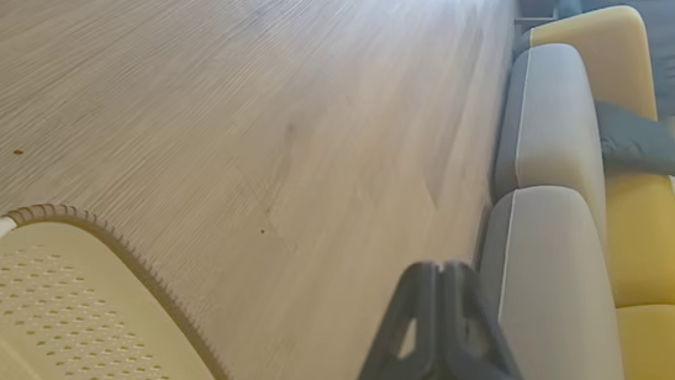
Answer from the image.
Tell me how far into the scene the point @ <77, 323> sits, measured from the camera.

20.0 inches

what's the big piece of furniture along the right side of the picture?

a grey and yellow sofa

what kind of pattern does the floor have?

light wood grain

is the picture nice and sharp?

no, it looks a bit soft and hazy, with fine detail smeared.

Range to the seat @ <552, 300>?

57.9 inches

With the surface at <77, 264> as zero, what's the depth of the surface at <59, 149>?

6.6 inches

Which is the far one, the surface at <657, 0> or the surface at <644, 342>?

the surface at <657, 0>

